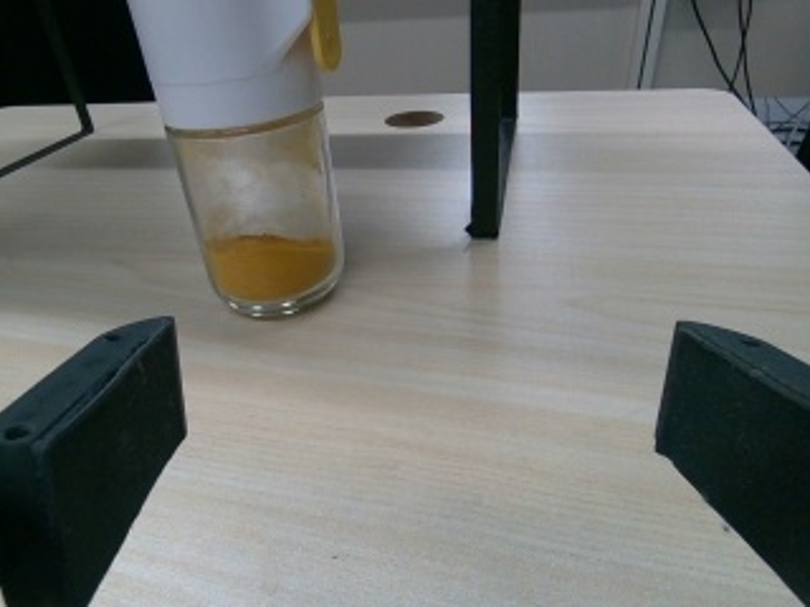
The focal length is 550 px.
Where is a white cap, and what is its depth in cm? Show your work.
Position in the image: (226, 46)
Edges: (148, 64), (315, 64)
Size in pixels = 315 - 148 = 167 px
Physical size ~ 6.1 cm
Depth = focal length * physical size / size in pixels = 550 * 6.1 / 167 = 20.1 cm
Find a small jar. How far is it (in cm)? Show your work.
Position in the image: (256, 183)
Edges: (196, 226), (336, 203)
Size in pixels = sqrt((336 - 196)**2 + (226 - 203)**2) = 142 px
Physical size ~ 6.2 cm
Depth = focal length * physical size / size in pixels = 550 * 6.2 / 142 = 24.0 cm
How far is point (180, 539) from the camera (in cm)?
16.5
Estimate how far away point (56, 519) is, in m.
0.06
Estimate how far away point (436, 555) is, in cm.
15.6
